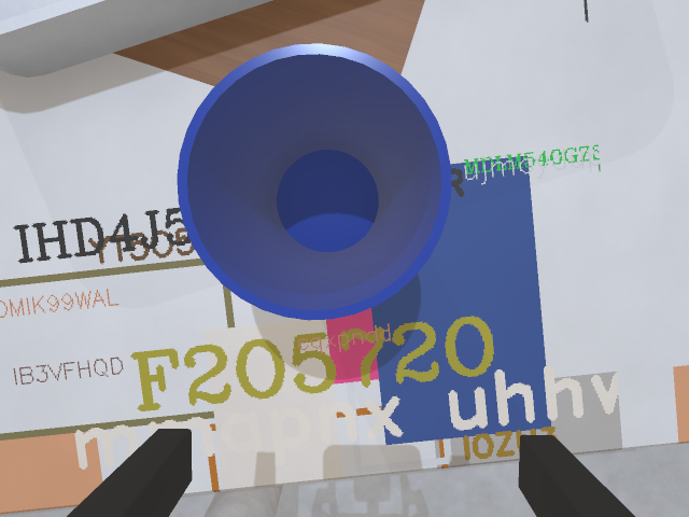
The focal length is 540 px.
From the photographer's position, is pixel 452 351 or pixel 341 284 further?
pixel 452 351

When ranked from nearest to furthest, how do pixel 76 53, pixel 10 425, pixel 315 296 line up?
pixel 315 296 < pixel 76 53 < pixel 10 425

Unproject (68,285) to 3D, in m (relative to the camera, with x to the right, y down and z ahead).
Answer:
(-0.141, 0.014, 0.274)

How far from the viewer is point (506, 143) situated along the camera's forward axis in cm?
26.9

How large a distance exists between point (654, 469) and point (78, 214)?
127.0 centimetres

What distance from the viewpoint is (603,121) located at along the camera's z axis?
26.8cm

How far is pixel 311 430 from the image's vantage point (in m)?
0.278

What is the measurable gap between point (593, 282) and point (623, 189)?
0.162 feet

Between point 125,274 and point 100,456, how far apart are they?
0.096m

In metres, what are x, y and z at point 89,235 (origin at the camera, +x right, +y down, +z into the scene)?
(-0.129, -0.012, 0.273)

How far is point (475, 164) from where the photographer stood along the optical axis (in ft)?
0.884

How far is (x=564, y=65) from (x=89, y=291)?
26.5 cm

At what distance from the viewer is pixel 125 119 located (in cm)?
26.9

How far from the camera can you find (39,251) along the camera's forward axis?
27.3 cm

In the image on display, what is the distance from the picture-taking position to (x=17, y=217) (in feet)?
0.894

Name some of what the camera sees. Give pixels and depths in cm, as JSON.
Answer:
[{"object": "cup", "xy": [313, 181], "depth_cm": 26.6}]

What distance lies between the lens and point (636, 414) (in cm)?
27.7

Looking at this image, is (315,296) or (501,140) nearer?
(315,296)
